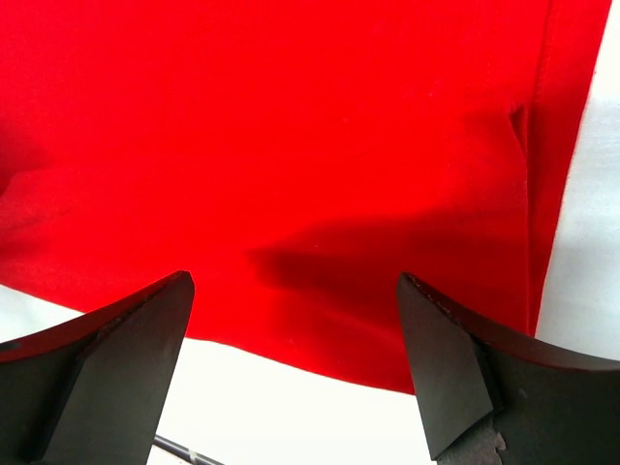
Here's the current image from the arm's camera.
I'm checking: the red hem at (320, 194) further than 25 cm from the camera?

No

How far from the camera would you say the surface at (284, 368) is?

22.6 cm

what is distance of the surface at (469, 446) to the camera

8.4 cm

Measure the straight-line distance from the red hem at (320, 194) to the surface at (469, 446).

11.0 cm

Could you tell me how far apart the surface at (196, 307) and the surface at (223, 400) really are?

7.9 cm

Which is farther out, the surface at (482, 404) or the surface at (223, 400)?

The surface at (223, 400)

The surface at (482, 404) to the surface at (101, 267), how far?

26.5 cm

